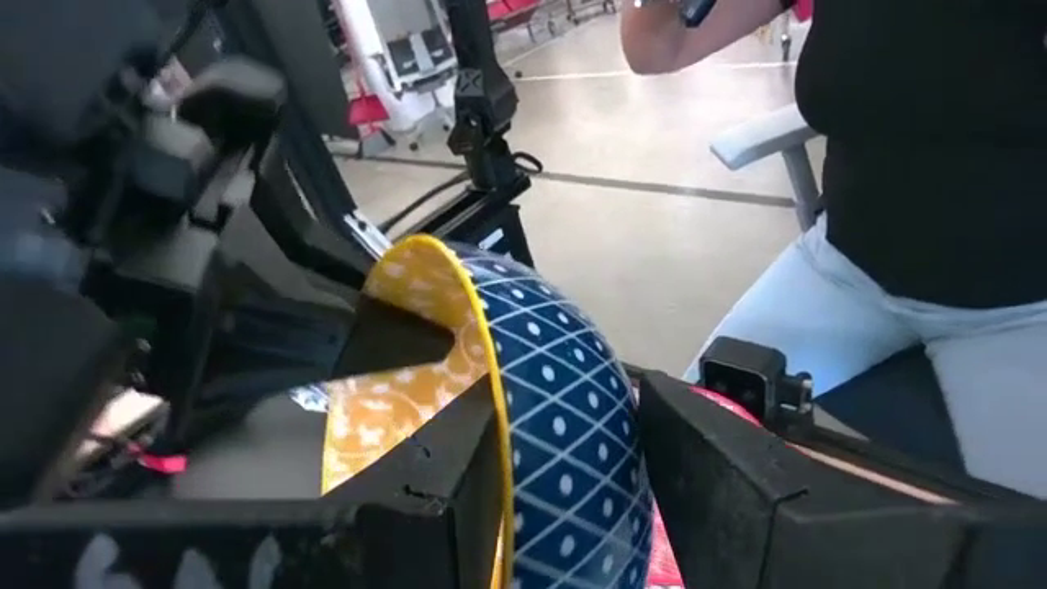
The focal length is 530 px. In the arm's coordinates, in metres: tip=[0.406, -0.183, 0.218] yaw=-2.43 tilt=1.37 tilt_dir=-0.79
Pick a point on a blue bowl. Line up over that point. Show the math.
Blue bowl: pixel (565, 418)
Spot straight below the gripper: (577, 392)
Offset right in the picture: about -0.001 m
Offset up in the picture: about -0.016 m
Picture right, in the arm's axes = (cos(yaw), sin(yaw)) = (cos(-2.43), sin(-2.43)) = (-0.757, -0.653)
Picture up, in the arm's axes = (-sin(yaw), cos(yaw)) = (0.653, -0.757)
Move = offset right * picture right + offset up * picture up = -0.001 * (-0.757, -0.653) + (-0.016) * (0.653, -0.757) = (-0.010, 0.013) m
Goal = tip + move = (0.406, -0.183) + (-0.010, 0.013) = (0.396, -0.170) m
Distance to move = sqrt((-0.010)^2 + 0.013^2) = 0.016 m
Already lined up (within 0.02 m)? 0.016 < 0.02, so yes
